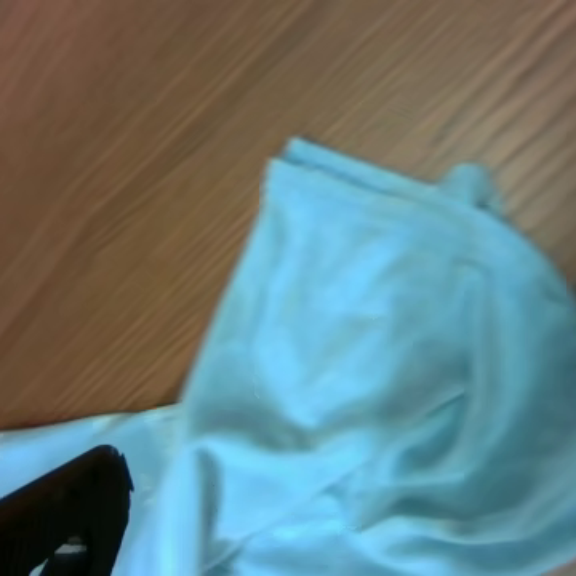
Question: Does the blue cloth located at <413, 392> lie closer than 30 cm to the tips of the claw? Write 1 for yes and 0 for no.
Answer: 1

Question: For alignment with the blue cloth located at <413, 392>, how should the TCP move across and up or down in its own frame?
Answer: 2.6 cm to the right and 7.6 cm down

